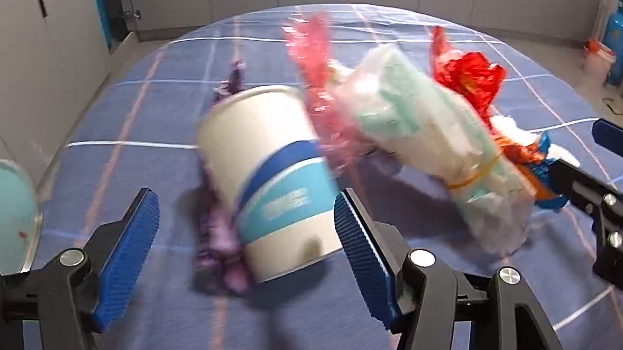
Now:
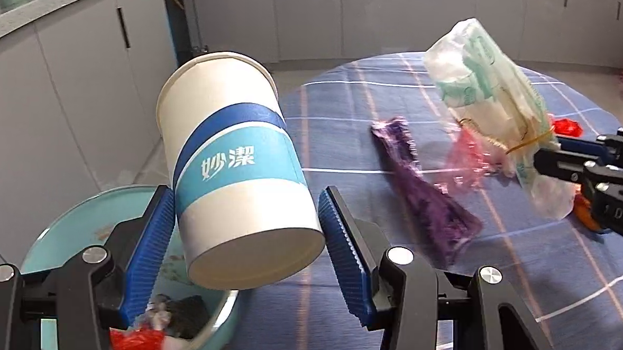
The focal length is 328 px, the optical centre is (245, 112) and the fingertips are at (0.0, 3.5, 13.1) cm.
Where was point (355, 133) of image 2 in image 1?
[201, 96]
